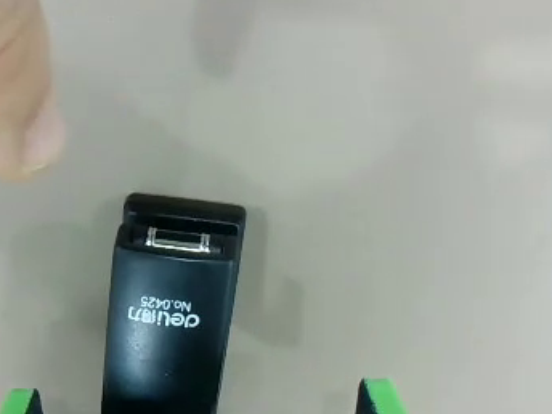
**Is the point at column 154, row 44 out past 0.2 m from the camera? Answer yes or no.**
no

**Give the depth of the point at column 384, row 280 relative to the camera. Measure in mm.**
165 mm

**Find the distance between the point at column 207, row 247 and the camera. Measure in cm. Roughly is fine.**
13 cm

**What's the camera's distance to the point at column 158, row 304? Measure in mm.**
124 mm

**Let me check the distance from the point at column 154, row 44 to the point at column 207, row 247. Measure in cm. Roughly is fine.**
5 cm

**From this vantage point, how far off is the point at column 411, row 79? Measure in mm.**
146 mm

